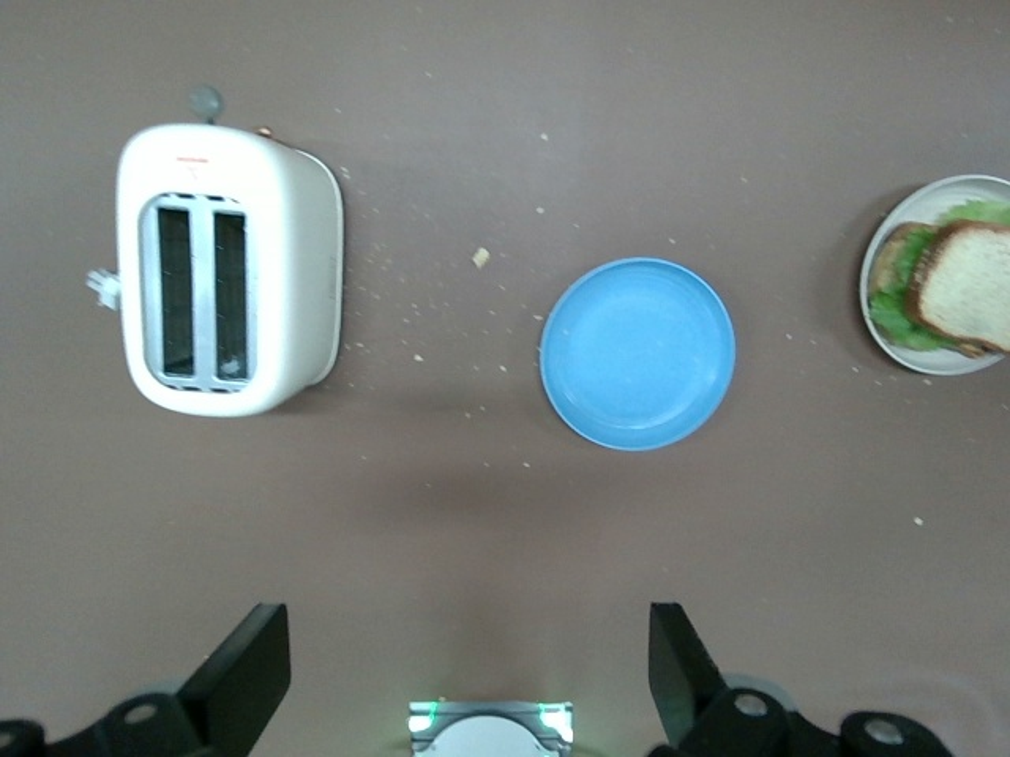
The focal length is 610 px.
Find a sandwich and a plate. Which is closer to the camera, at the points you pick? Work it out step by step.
Sandwich: pixel (938, 287), depth ≈ 55.3 cm
Plate: pixel (636, 346), depth ≈ 63.6 cm
Compare the depths: 55.3 < 63.6
Answer: sandwich
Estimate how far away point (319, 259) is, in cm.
53.0
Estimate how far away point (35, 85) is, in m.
0.57
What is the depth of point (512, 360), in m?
0.64
